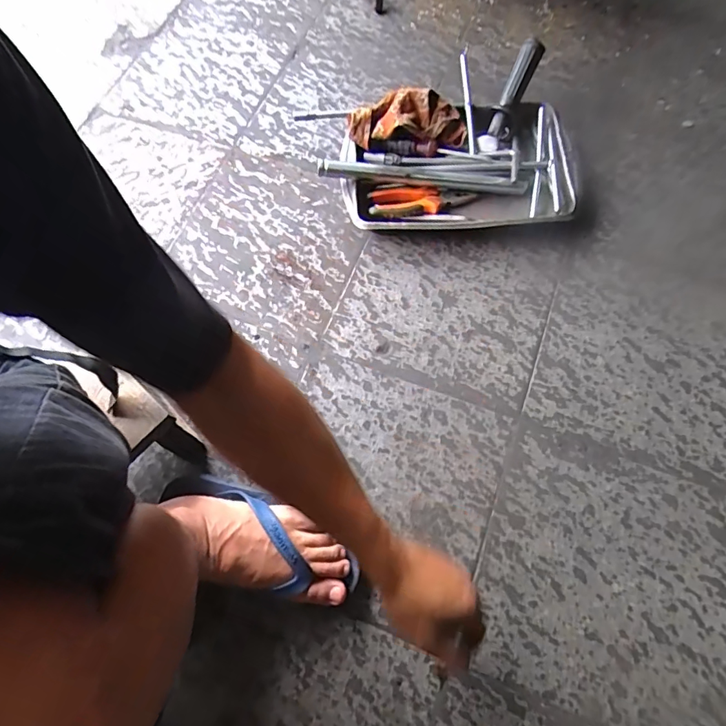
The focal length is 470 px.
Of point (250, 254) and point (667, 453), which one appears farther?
point (250, 254)

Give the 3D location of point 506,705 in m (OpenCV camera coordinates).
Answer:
(0.156, 0.372, 0.504)

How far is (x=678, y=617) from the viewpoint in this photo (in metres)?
0.527

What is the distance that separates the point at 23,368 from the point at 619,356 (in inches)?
27.23

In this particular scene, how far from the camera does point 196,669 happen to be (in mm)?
535

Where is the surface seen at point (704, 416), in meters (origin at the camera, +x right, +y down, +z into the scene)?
(0.447, 0.070, 0.608)

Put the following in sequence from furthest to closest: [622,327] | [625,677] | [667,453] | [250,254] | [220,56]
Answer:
[220,56] > [250,254] > [622,327] > [667,453] > [625,677]

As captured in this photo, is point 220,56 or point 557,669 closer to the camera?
point 557,669

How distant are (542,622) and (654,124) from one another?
31.29 inches

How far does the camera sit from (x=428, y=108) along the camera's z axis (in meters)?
0.726

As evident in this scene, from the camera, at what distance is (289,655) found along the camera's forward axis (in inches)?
20.84

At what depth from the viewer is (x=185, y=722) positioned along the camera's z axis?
51.5 centimetres

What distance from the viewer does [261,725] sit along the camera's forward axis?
1.670 feet

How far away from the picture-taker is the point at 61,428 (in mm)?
299

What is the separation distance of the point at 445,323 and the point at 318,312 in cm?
18.8

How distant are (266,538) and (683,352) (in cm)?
60.1

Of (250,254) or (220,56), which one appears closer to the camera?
(250,254)

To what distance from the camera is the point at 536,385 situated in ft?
2.087

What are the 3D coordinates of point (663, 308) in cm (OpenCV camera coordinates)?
(43.0, -7.8, 66.5)

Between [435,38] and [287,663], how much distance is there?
1.051 meters

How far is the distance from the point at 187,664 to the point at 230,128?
2.698ft

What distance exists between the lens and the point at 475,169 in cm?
73.7

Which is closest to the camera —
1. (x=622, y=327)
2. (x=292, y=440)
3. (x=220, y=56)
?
(x=292, y=440)
